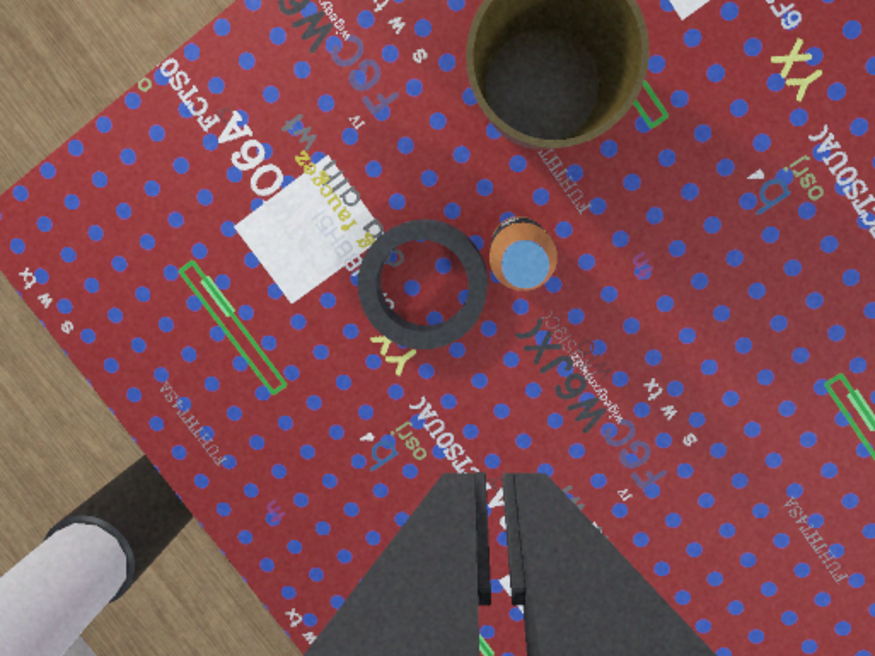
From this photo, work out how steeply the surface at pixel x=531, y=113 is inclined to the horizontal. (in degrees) 0 deg
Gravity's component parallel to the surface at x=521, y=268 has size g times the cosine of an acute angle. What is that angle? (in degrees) 90 deg
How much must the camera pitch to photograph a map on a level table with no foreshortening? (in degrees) 14 deg
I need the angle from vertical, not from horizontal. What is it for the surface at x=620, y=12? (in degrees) 1 deg
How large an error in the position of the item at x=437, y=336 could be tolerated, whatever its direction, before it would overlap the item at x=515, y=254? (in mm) 9 mm
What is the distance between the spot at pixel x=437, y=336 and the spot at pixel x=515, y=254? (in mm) 148 mm
